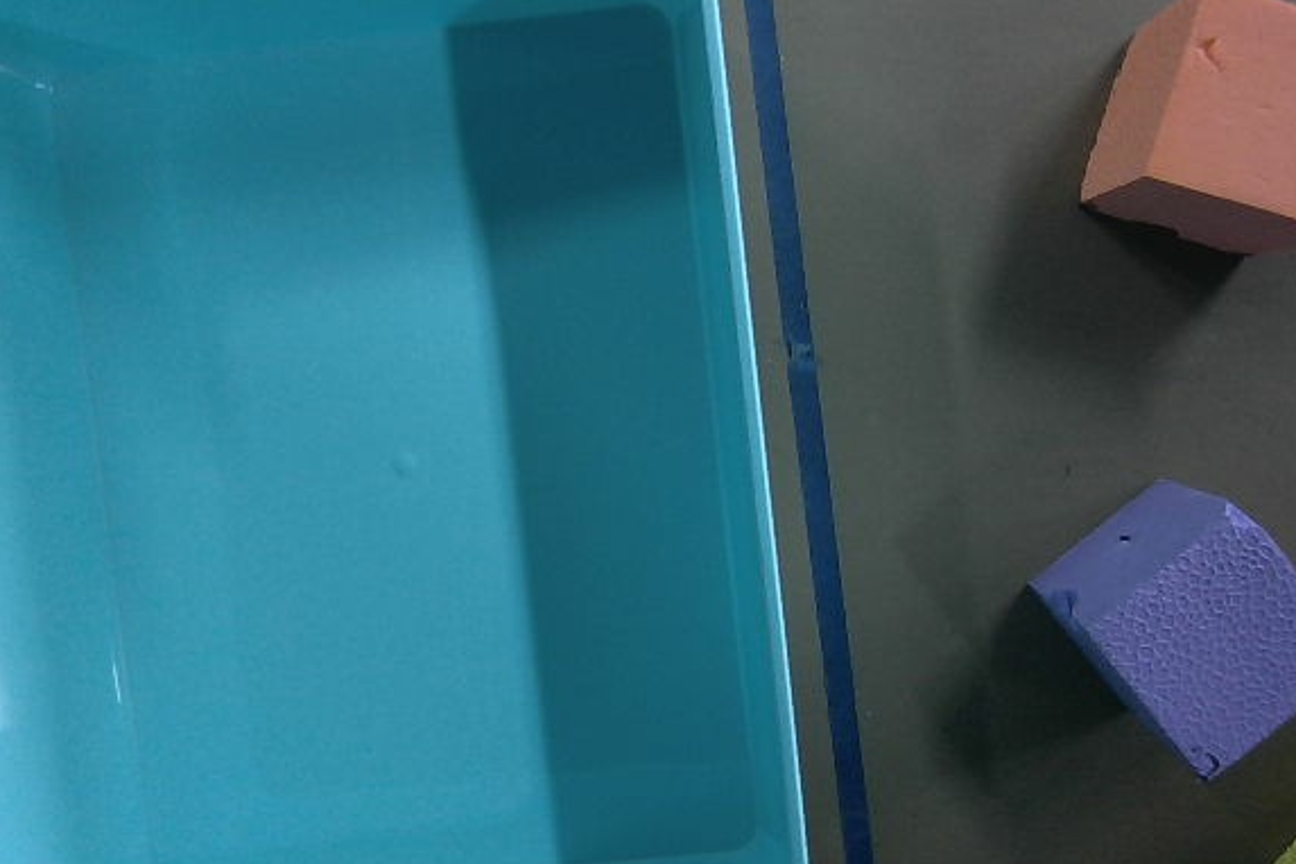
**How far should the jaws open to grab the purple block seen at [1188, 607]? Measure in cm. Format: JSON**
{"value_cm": 6.4}

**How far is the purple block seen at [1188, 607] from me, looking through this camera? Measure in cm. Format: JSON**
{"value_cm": 31.6}

